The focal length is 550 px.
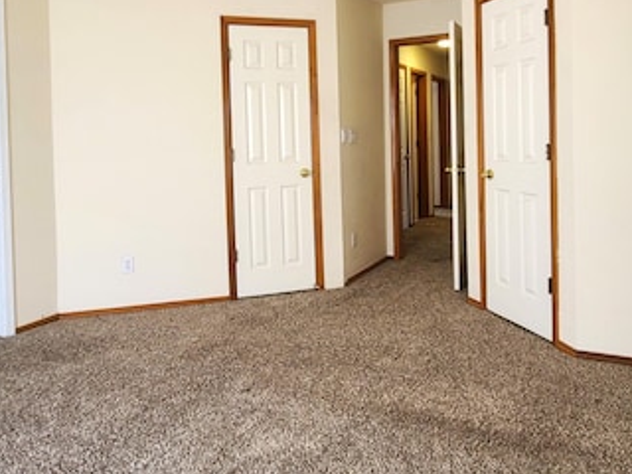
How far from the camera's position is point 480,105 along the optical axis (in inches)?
138

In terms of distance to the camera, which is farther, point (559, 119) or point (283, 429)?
point (559, 119)

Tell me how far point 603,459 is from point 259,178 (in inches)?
109

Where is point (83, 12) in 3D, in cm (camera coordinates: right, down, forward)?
(-157, -153, 354)

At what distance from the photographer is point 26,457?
7.39 feet

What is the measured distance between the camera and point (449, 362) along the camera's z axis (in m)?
2.95

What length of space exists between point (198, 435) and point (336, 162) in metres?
2.36

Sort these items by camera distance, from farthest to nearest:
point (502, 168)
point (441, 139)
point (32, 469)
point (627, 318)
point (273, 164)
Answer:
1. point (441, 139)
2. point (273, 164)
3. point (502, 168)
4. point (627, 318)
5. point (32, 469)

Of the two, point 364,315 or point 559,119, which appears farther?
point 364,315

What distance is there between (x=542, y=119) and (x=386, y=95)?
7.45 ft

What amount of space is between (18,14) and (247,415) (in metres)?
2.79

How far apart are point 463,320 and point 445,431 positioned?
4.43ft

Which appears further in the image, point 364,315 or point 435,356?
point 364,315

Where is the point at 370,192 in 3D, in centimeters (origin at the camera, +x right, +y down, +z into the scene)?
(48, -42, 480)

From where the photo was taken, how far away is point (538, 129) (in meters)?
3.02

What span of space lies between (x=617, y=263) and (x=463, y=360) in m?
0.92

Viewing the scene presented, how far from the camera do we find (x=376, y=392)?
266 cm

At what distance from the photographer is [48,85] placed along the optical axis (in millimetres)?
3563

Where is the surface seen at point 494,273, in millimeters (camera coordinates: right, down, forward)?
(1177, 212, 3629)

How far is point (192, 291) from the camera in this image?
4.06 m

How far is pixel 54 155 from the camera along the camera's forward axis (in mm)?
3673

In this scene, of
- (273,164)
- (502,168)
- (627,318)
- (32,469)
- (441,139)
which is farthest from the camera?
(441,139)

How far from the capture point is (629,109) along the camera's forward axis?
257cm
